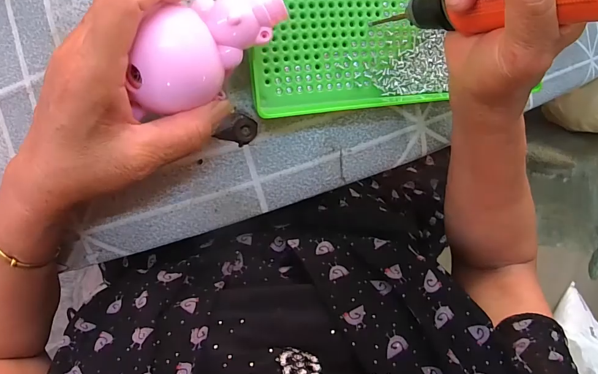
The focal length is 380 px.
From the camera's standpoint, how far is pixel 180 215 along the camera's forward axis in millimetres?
254

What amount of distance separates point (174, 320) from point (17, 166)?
0.121 meters

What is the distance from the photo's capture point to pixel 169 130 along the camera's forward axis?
0.576 ft

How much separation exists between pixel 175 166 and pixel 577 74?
0.415 m

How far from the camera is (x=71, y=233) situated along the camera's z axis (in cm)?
23.7

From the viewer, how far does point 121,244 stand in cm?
24.9

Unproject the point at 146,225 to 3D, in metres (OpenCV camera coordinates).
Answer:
(-0.107, 0.029, 0.251)

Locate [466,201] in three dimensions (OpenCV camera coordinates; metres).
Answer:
(0.130, 0.014, 0.273)

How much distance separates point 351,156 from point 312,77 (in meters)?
0.066

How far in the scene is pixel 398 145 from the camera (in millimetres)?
284

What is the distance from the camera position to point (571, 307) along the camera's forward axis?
1.205 meters

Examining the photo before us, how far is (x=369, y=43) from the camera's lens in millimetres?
246

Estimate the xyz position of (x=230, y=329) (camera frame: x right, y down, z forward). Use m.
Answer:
(-0.035, 0.079, 0.194)

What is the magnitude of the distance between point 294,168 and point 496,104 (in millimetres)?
143

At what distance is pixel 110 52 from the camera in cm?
13.7

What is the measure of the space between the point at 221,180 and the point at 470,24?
18.4 cm

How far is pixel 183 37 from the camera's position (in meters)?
0.165

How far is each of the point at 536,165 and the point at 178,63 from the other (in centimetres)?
55.0
